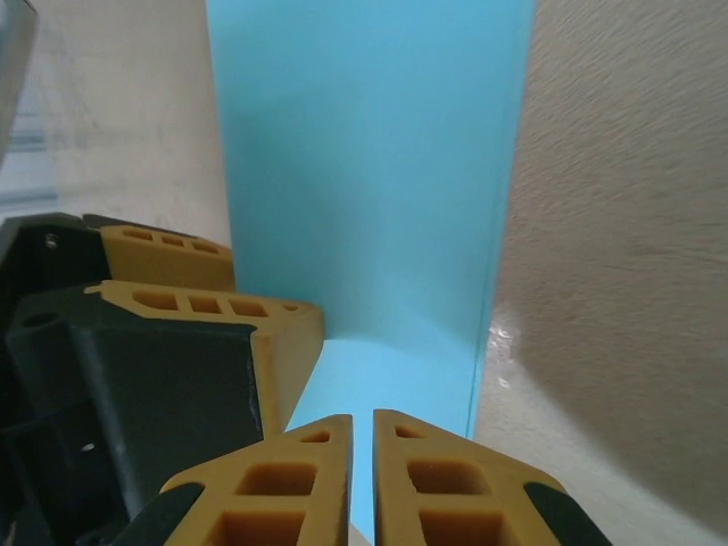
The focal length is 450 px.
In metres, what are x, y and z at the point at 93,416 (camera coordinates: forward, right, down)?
(0.095, -0.057, 0.032)

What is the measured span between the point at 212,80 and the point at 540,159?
13.8 centimetres

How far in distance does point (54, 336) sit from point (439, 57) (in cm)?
9.6

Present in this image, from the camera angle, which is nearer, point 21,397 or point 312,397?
point 21,397

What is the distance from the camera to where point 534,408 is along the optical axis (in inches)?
3.83

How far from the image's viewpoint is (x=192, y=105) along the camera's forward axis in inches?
7.54

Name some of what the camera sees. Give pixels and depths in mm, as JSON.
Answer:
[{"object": "paper", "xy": [364, 171], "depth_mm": 118}]

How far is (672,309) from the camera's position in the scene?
0.237ft

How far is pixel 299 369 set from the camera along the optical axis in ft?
0.419

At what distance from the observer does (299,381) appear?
129mm

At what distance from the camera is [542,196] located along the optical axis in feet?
0.277

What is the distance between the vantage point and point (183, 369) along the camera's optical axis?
0.322ft

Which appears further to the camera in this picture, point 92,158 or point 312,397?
point 92,158

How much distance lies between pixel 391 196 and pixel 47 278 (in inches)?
4.37

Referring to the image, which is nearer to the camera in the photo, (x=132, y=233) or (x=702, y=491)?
(x=702, y=491)

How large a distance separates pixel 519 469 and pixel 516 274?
0.129ft

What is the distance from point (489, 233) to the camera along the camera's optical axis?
0.095m

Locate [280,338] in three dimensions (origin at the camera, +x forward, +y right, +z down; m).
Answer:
(0.112, -0.020, 0.017)
